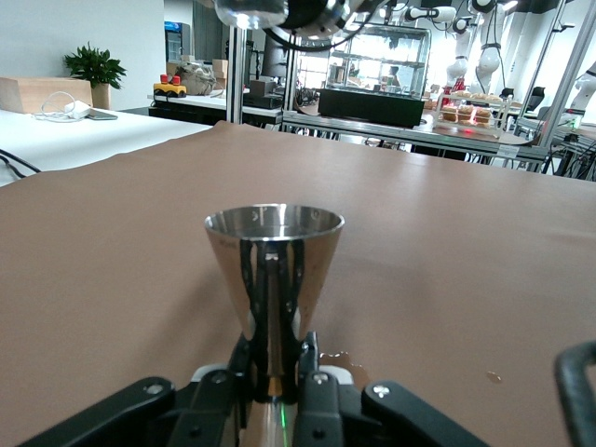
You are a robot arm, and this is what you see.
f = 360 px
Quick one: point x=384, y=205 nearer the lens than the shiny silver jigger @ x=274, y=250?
No.
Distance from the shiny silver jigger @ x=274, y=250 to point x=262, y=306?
Around 2.1 cm.
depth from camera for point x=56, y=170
About 59.3 cm from the camera.
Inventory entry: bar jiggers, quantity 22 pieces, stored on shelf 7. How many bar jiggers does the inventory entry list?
The entry lists 22 pieces.
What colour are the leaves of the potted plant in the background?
Green.
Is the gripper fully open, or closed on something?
The gripper is closed on something.
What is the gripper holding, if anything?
It is holding a shiny metal jigger.
